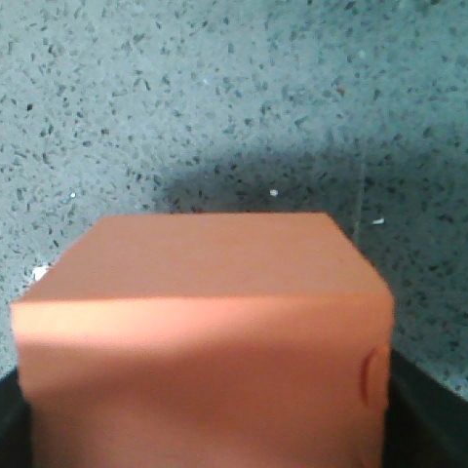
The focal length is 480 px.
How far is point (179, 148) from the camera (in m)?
0.155
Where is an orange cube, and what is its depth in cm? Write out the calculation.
Pixel: (219, 340)
Edge pixels: (16, 340), (389, 340)
Apparent size = 389 - 16 = 373 px
Physical size ≈ 5.7 cm
Distance = focal length × physical size / apparent size = 480 × 5.7 / 373 = 7.3 cm
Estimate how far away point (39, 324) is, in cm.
7.3
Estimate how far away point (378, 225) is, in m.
0.150
